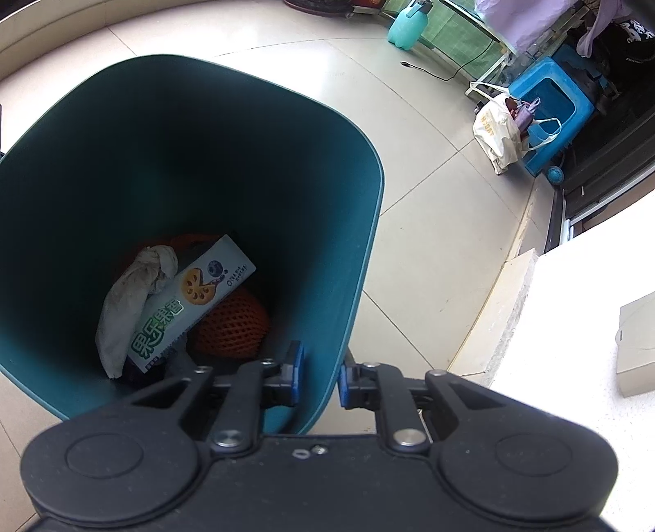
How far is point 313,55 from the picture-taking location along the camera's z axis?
0.663 metres

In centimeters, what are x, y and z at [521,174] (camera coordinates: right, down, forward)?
(64.1, -33.3, 84.7)

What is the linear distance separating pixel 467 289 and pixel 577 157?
82.5 cm

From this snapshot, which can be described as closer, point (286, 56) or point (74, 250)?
point (74, 250)

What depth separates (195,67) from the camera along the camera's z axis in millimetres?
149

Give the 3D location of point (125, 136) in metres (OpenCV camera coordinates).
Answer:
(-0.135, -0.092, 0.158)

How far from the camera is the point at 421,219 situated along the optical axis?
0.556 m

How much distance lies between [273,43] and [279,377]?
842 millimetres

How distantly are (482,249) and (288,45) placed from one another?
703 mm

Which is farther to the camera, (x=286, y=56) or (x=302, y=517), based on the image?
(x=286, y=56)

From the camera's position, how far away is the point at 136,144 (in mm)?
172

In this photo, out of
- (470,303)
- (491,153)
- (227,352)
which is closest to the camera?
(227,352)

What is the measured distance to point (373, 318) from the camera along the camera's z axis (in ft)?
1.433

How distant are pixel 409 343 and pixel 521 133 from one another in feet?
2.363

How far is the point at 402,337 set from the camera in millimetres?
444

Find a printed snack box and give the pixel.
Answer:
[193,299]

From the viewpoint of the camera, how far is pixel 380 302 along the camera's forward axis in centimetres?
45.2

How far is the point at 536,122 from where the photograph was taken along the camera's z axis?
702 mm

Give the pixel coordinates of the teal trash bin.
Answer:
(360, 229)

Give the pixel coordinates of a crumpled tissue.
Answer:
(131, 295)
